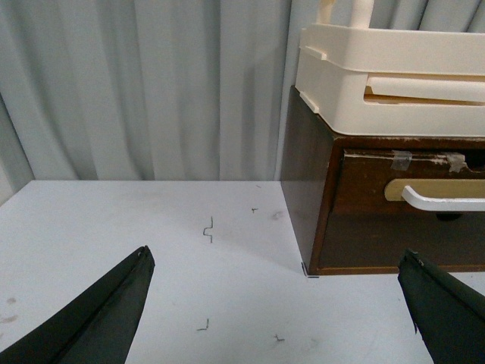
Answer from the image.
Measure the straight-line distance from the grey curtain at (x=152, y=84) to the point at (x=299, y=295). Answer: 44.2 cm
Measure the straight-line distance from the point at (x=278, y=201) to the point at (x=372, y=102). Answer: 32.9 cm
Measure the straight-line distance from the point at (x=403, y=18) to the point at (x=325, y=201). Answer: 39.5 cm
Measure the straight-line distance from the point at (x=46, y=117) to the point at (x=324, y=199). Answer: 55.1 cm
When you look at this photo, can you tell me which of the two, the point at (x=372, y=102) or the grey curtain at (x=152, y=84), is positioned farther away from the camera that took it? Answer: The grey curtain at (x=152, y=84)
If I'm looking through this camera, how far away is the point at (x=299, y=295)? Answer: 40.8 cm
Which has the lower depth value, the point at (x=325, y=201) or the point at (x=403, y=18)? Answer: The point at (x=325, y=201)
